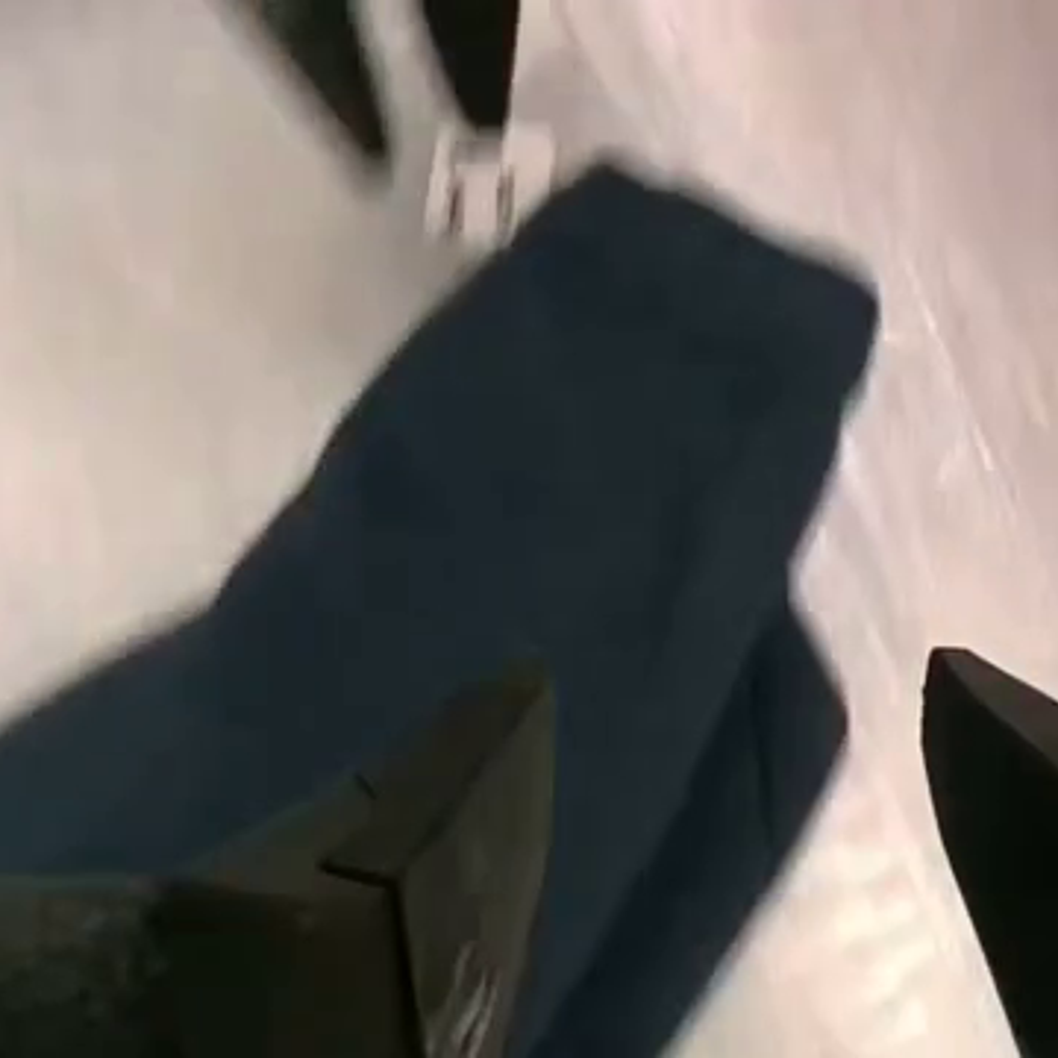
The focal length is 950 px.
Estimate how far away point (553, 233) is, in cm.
29.0
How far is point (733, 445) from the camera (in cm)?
28.1
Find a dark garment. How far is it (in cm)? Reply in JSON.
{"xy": [548, 512], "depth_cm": 27.3}
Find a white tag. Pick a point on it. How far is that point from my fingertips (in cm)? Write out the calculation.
Where the fingertips would meet: pixel (740, 695), depth ≈ 10.9 cm
White tag: pixel (489, 180), depth ≈ 29.2 cm
Forward = object depth - fingertip depth = 29.2 - 10.9 = 18.3 cm
Right of the fingertips ≈ -5.9 cm
Down from the fingertips ≈ -12.7 cm
Straight-line distance = sqrt(forward^2 + right^2 + down^2) = sqrt(18.3^2 + (-5.9)^2 + (-12.7)^2) = 23.0 cm
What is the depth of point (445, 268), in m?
0.286
